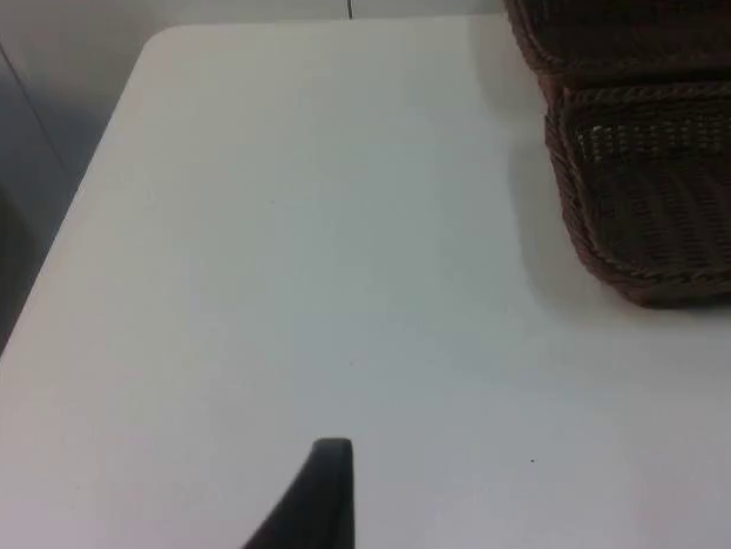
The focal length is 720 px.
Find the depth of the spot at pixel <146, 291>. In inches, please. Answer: 21.1 in, roughly.
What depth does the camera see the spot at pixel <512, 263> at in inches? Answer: Roughly 20.7 in.
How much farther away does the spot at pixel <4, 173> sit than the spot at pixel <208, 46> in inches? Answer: It's 7.6 in farther away.
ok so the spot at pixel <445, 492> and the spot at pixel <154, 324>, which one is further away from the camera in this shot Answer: It would be the spot at pixel <154, 324>.
